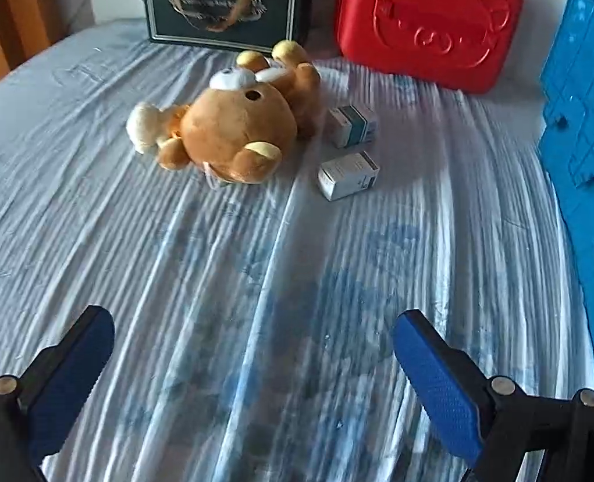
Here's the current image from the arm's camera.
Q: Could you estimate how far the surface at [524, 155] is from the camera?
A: 46.4 centimetres
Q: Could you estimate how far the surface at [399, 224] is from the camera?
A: 36.1 centimetres
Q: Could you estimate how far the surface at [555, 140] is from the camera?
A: 40.3 centimetres
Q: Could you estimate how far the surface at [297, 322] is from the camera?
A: 29.3 centimetres
